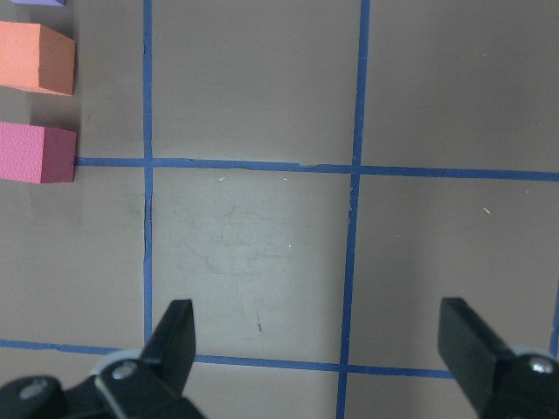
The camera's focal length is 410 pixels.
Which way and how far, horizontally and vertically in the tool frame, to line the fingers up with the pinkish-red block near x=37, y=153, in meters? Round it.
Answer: Go 0.28 meters to the left and 0.04 meters up.
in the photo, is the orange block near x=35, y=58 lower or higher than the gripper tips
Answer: The orange block near x=35, y=58 is higher in the photo.
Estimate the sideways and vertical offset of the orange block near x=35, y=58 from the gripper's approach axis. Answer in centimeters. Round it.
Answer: The in-plane displacement from the gripper axis to the orange block near x=35, y=58 amounts to 27 centimeters to the left and 13 centimeters up.
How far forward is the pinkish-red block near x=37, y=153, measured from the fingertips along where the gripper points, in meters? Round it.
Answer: 0.27 meters or so.
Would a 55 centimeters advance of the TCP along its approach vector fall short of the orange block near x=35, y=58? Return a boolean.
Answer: false
